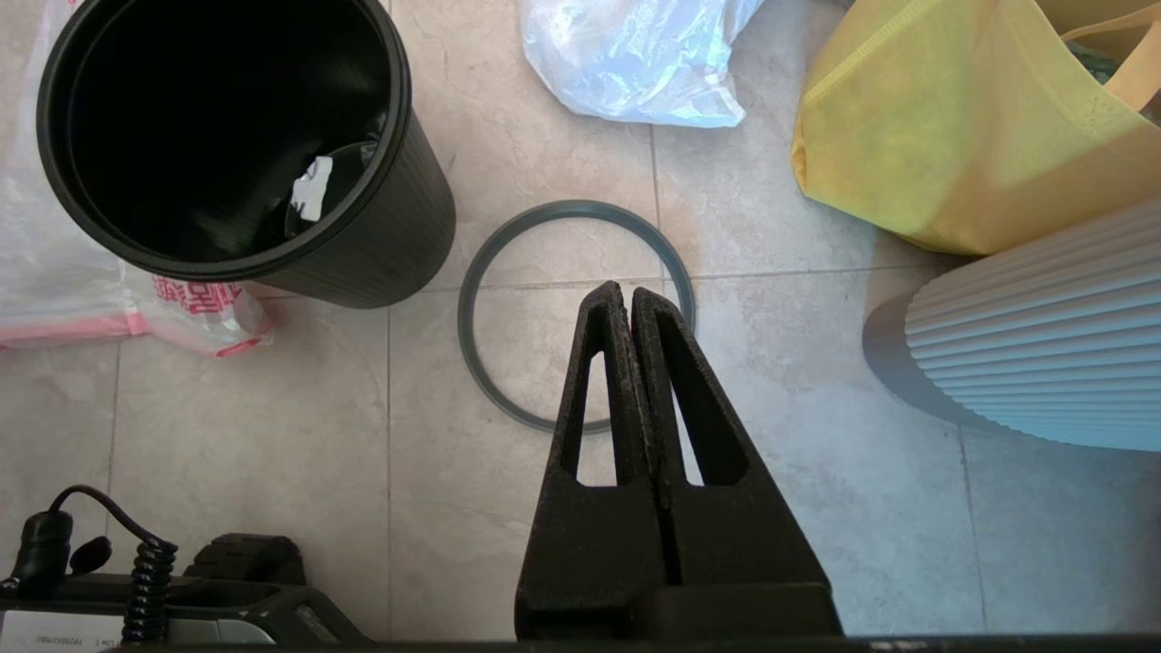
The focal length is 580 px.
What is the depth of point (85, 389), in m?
0.636
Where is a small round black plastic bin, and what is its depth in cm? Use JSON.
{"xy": [207, 92], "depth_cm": 51.3}
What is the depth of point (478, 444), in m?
0.619
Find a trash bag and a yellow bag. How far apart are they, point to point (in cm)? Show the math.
Trash bag: at (627, 55), depth ~ 56.9 cm
Yellow bag: at (969, 143), depth ~ 46.1 cm
Gap in the image plane ~ 29.2 cm
Depth gap = 56.9 - 46.1 = 10.8 cm
Distance = sqrt(gap in the image plane**2 + depth gap**2) = sqrt(29.2**2 + 10.8**2) = 31.1 cm
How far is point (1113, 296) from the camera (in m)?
0.329
